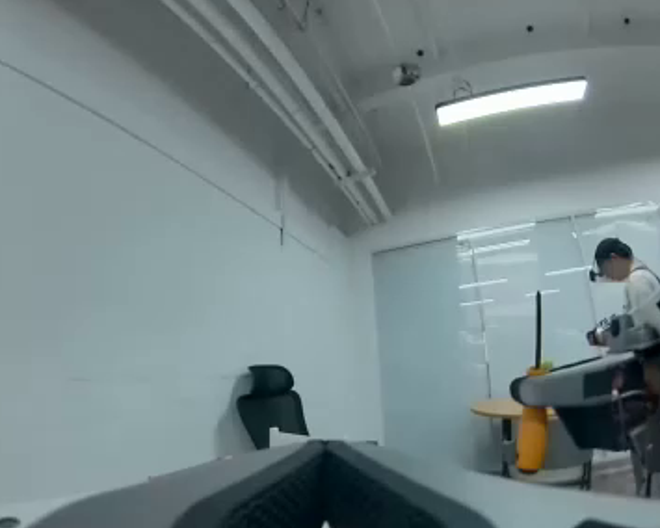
From the lens, the surface at <119, 116> is about 1.1 m away.
The surface at <376, 106> appears at a camera distance of 2.7 m.
The surface at <160, 181> lies at a distance from the surface at <556, 142> of about 3.9 m.
The surface at <571, 184> and the surface at <376, 106> sit about 2.3 m from each other.
Measured point to point, the surface at <408, 250> and the surface at <270, 103> are 2.1 m apart.
